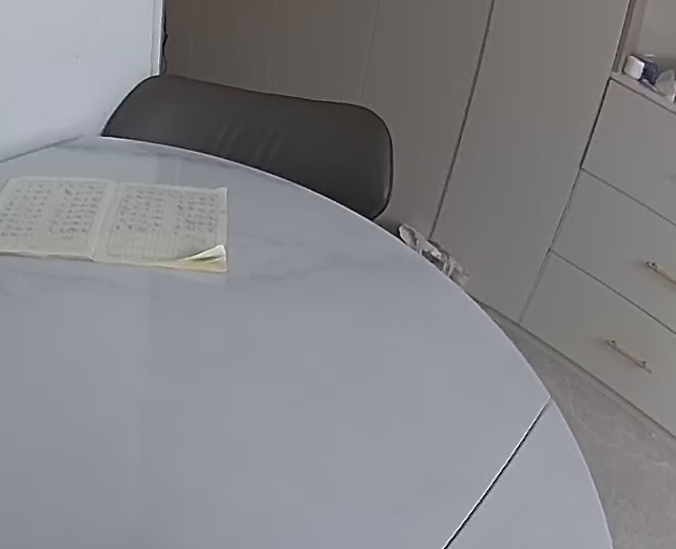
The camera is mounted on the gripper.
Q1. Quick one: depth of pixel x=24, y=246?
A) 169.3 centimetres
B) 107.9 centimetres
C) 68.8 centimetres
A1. C)

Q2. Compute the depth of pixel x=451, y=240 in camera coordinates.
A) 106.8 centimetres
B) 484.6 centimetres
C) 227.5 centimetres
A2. C)

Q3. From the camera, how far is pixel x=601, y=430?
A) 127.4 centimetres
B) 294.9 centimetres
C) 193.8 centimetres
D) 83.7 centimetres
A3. C)

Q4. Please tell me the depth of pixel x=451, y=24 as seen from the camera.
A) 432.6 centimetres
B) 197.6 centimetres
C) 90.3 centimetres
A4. B)

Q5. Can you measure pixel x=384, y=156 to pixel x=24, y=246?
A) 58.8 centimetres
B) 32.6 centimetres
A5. A)

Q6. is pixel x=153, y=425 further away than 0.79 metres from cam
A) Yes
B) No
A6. B)

